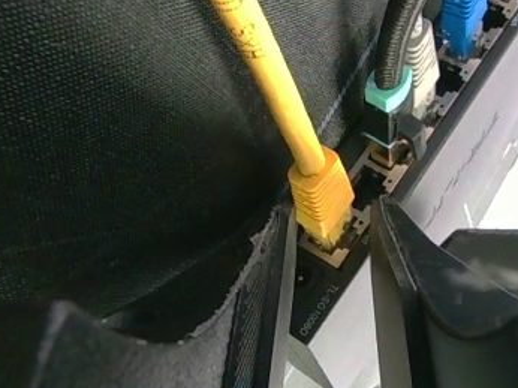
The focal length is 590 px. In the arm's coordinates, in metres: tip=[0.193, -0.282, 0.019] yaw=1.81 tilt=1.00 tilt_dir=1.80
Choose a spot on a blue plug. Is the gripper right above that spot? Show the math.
Blue plug: at (463, 2)
Going straight down, the gripper lands at: (328, 211)
Error right in the image ≈ 0.058 m
Error up in the image ≈ 0.030 m
Image right, in the arm's axes = (cos(yaw), sin(yaw)) = (cos(1.81), sin(1.81)) = (-0.237, 0.972)
Image up, in the arm's axes = (-sin(yaw), cos(yaw)) = (-0.972, -0.237)
Move = error right × image right + error up × image up = 0.058 × (-0.237, 0.972) + 0.030 × (-0.972, -0.237) = (-0.043, 0.049) m
New position = tip + move = (0.193, -0.282) + (-0.043, 0.049) = (0.150, -0.233) m
Length of the move = √((-0.043)² + 0.049²) = 0.065 m
Lined up (within 0.02 m)? 0.065 ≥ 0.02, so no
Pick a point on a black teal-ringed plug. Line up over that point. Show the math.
Black teal-ringed plug: at (388, 99)
Going straight down, the gripper lands at: (328, 211)
Error right in the image ≈ 0.019 m
Error up in the image ≈ 0.027 m
Image right, in the arm's axes = (cos(yaw), sin(yaw)) = (cos(1.81), sin(1.81)) = (-0.237, 0.972)
Image up, in the arm's axes = (-sin(yaw), cos(yaw)) = (-0.972, -0.237)
Move = error right × image right + error up × image up = 0.019 × (-0.237, 0.972) + 0.027 × (-0.972, -0.237) = (-0.031, 0.012) m
New position = tip + move = (0.193, -0.282) + (-0.031, 0.012) = (0.162, -0.270) m
Length of the move = √((-0.031)² + 0.012²) = 0.033 m
Already lined up (within 0.02 m)? 0.033 ≥ 0.02, so no
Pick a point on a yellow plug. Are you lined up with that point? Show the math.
Yellow plug: at (321, 202)
Going straight down, the gripper lands at: (328, 211)
Error right in the image ≈ -0.008 m
Error up in the image ≈ 0.017 m
Image right, in the arm's axes = (cos(yaw), sin(yaw)) = (cos(1.81), sin(1.81)) = (-0.237, 0.972)
Image up, in the arm's axes = (-sin(yaw), cos(yaw)) = (-0.972, -0.237)
Move = error right × image right + error up × image up = -0.008 × (-0.237, 0.972) + 0.017 × (-0.972, -0.237) = (-0.015, -0.012) m
New position = tip + move = (0.193, -0.282) + (-0.015, -0.012) = (0.178, -0.294) m
Length of the move = √((-0.015)² + (-0.012)²) = 0.019 m
Lined up (within 0.02 m)? 0.019 < 0.02, so yes
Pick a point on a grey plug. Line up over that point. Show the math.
Grey plug: at (418, 57)
Going straight down, the gripper lands at: (328, 211)
Error right in the image ≈ 0.032 m
Error up in the image ≈ 0.030 m
Image right, in the arm's axes = (cos(yaw), sin(yaw)) = (cos(1.81), sin(1.81)) = (-0.237, 0.972)
Image up, in the arm's axes = (-sin(yaw), cos(yaw)) = (-0.972, -0.237)
Move = error right × image right + error up × image up = 0.032 × (-0.237, 0.972) + 0.030 × (-0.972, -0.237) = (-0.037, 0.024) m
New position = tip + move = (0.193, -0.282) + (-0.037, 0.024) = (0.156, -0.258) m
Length of the move = √((-0.037)² + 0.024²) = 0.044 m
Already lined up (within 0.02 m)? 0.044 ≥ 0.02, so no
